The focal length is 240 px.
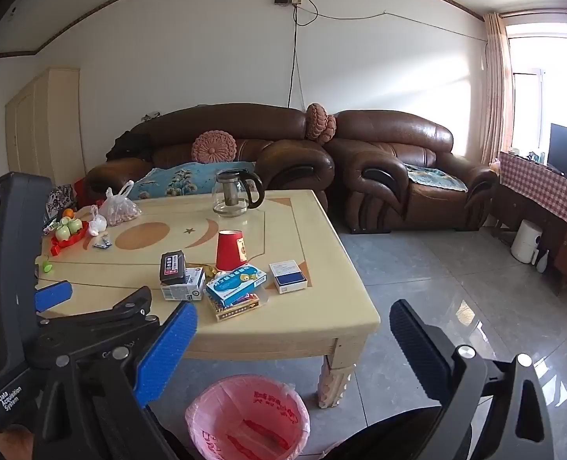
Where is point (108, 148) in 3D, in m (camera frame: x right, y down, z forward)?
(-1.989, -0.925, 2.075)

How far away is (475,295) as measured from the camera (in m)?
1.02

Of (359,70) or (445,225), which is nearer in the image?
(445,225)

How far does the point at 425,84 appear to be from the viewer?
6.313ft

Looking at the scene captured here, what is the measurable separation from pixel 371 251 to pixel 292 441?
123.2cm

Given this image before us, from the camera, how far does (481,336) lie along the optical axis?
2.495ft

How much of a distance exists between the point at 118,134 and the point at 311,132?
2.06m

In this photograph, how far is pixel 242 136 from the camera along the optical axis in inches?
74.09

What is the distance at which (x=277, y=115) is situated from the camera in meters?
1.88

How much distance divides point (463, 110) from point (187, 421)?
11.257ft

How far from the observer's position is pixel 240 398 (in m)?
0.51

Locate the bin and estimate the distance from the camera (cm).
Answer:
(194, 412), 38.6 cm

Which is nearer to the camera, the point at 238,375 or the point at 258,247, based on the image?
the point at 238,375

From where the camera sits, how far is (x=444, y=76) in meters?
1.86

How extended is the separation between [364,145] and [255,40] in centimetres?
145.9

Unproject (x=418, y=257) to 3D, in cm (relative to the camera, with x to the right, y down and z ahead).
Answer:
(88.8, 18.0, 139.6)

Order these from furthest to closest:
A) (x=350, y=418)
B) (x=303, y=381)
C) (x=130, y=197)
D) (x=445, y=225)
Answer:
(x=445, y=225) > (x=130, y=197) > (x=303, y=381) > (x=350, y=418)

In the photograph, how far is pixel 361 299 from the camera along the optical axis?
1.511 ft
